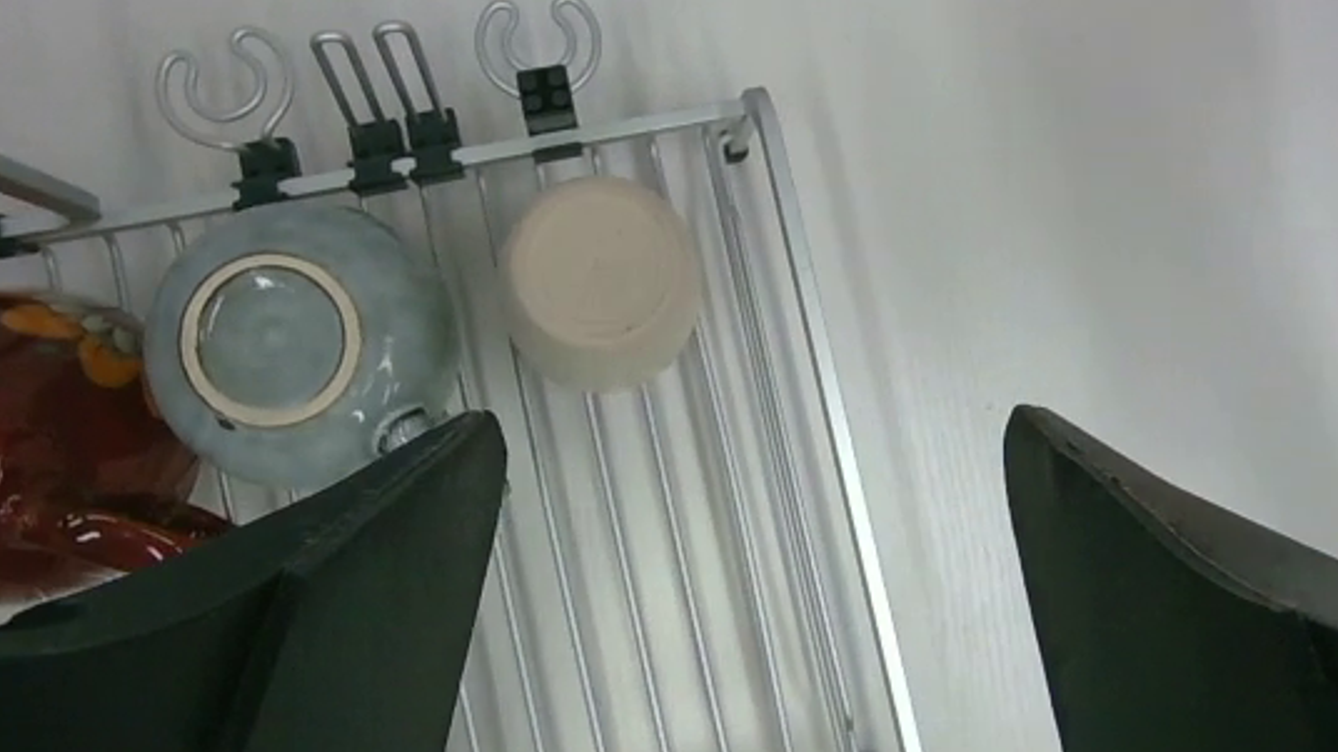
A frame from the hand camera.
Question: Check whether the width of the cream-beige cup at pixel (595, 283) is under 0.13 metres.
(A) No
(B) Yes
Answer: (B) Yes

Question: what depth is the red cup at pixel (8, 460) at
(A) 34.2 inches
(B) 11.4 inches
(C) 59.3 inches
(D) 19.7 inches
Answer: (B) 11.4 inches

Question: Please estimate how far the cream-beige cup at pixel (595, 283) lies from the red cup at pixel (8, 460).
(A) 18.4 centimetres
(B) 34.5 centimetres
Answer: (A) 18.4 centimetres

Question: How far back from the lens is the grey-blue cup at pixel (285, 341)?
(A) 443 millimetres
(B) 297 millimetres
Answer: (B) 297 millimetres

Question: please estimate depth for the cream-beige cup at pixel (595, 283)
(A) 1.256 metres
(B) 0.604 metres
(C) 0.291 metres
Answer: (C) 0.291 metres

